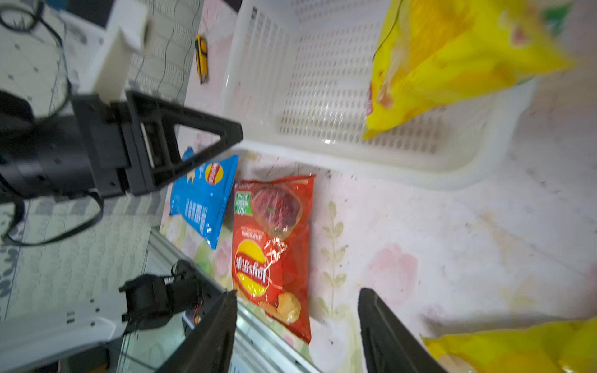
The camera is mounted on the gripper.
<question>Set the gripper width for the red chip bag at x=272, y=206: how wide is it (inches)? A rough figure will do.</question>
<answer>Somewhere near 5 inches.</answer>
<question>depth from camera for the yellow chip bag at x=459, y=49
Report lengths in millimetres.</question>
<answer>It's about 120 millimetres away.</answer>
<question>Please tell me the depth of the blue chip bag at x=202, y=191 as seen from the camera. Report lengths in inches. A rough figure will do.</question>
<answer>The depth is 16 inches.</answer>
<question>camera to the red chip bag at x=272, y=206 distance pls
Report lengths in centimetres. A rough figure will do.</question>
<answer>I'd estimate 30 centimetres.</answer>
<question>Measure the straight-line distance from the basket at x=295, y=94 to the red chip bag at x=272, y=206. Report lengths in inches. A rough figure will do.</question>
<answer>Close to 8 inches.</answer>
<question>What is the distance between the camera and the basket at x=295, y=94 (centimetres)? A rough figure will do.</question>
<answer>Its depth is about 39 centimetres.</answer>
